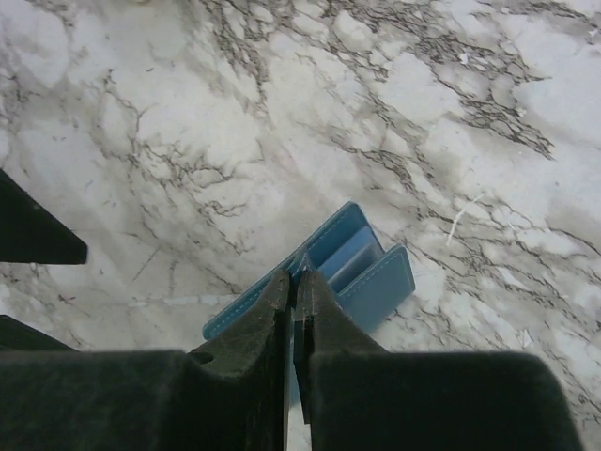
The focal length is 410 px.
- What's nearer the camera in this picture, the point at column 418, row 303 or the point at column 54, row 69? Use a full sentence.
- Comparing the point at column 418, row 303 with the point at column 54, row 69, the nearer to the camera is the point at column 418, row 303.
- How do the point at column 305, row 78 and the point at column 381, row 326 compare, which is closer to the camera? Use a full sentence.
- Looking at the point at column 305, row 78 and the point at column 381, row 326, what sits nearer the lens is the point at column 381, row 326.
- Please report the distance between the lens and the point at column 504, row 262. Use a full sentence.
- In this image, the depth of the point at column 504, row 262 is roughly 9.7 inches.
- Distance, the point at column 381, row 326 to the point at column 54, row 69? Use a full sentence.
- The estimated distance from the point at column 54, row 69 to the point at column 381, row 326 is 13.3 inches.
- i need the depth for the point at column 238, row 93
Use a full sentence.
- The point at column 238, row 93 has a depth from the camera of 12.2 inches.
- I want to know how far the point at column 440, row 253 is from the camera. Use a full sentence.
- The camera is separated from the point at column 440, row 253 by 10.1 inches.
